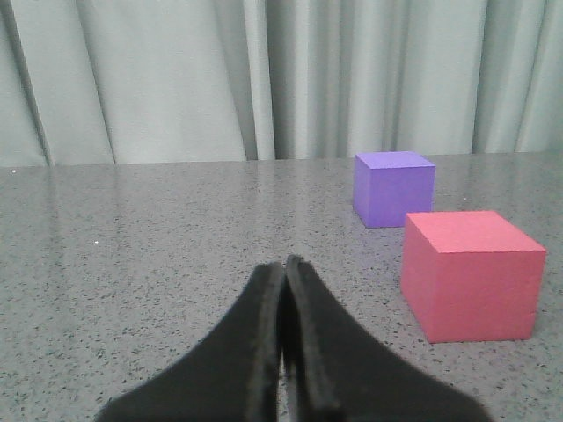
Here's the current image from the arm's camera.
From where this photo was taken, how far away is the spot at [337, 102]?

Looks like 668 millimeters.

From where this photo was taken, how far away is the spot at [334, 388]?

Looks like 62 millimeters.

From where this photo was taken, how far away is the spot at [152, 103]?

Looks like 635 millimeters.

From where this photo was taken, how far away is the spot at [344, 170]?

Looks like 602 millimeters.

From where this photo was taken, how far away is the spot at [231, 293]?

Looks like 309 millimeters.

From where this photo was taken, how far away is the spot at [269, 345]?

Looks like 79 millimeters.

